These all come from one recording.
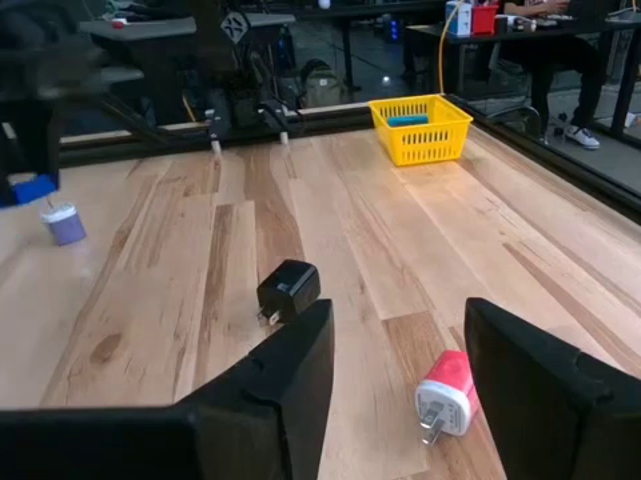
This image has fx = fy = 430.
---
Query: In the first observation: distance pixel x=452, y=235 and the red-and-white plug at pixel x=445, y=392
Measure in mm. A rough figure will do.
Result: 226 millimetres.
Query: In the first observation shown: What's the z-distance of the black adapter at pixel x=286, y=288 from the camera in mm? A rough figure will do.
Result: 315 millimetres.
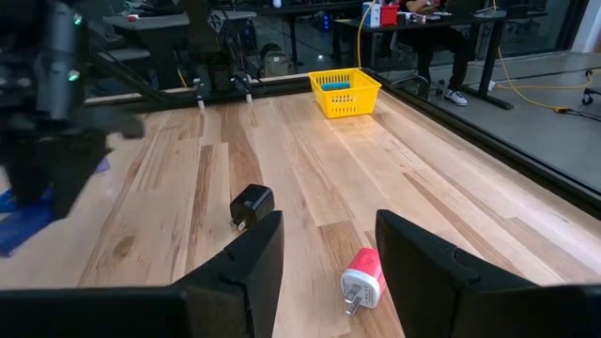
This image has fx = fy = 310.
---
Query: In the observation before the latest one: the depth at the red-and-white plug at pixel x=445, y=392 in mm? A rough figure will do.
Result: 215 millimetres.
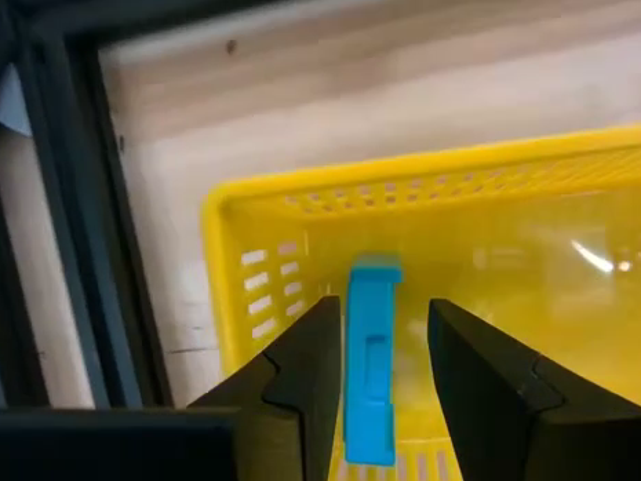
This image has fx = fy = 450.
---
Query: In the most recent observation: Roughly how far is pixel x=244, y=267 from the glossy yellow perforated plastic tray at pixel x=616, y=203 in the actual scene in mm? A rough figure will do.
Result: 126 millimetres.
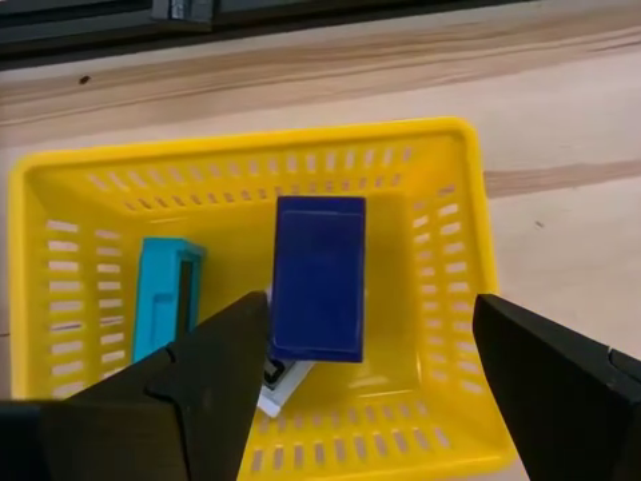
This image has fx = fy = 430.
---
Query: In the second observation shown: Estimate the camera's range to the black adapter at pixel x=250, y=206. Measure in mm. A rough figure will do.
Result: 309 millimetres.
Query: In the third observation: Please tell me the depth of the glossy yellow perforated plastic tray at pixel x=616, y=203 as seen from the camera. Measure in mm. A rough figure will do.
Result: 147 millimetres.
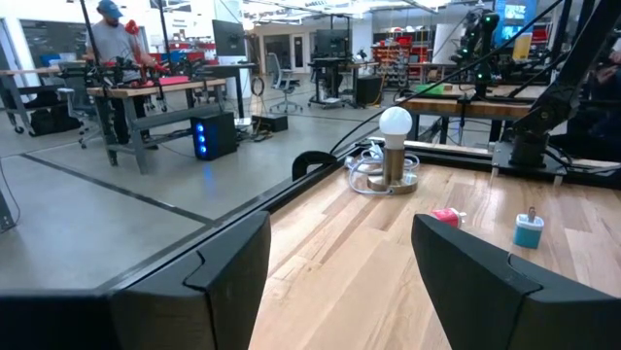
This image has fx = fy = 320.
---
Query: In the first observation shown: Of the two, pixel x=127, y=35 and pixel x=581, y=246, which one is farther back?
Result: Pixel x=127, y=35.
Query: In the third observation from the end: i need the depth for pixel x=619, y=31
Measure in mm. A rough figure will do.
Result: 144 millimetres.
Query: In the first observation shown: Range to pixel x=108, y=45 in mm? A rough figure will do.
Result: 1245 millimetres.
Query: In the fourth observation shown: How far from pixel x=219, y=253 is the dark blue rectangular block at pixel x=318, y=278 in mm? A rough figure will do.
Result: 59 millimetres.
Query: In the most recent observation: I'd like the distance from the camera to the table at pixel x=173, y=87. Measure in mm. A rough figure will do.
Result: 2571 millimetres.
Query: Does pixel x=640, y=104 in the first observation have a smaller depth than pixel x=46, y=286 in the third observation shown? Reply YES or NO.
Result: NO.
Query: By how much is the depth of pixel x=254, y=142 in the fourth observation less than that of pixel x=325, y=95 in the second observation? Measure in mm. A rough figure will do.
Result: 430 millimetres.
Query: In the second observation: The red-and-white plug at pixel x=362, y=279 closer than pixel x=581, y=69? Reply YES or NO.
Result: YES.
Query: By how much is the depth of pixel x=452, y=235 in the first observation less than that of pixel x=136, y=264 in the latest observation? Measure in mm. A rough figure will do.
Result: 1218 millimetres.
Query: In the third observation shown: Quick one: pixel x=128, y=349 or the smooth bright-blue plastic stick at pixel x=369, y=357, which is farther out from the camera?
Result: Pixel x=128, y=349.
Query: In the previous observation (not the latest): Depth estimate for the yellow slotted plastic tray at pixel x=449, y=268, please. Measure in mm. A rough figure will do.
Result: 161 millimetres.
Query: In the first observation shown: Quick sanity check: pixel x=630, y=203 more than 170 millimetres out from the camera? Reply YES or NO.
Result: YES.
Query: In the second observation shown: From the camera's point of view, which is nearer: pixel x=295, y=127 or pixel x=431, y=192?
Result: Pixel x=431, y=192.
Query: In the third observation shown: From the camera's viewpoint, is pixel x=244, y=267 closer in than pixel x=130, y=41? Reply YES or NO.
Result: YES.
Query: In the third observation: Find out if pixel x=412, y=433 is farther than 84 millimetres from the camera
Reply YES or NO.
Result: YES.
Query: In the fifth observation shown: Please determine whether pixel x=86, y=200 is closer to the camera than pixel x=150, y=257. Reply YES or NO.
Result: NO.
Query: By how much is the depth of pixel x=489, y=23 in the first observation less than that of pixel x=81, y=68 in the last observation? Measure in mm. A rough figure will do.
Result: 519 millimetres.
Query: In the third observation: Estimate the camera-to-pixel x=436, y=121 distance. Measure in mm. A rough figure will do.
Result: 156 millimetres.
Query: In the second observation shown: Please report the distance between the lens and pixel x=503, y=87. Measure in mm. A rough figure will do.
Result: 3844 millimetres.
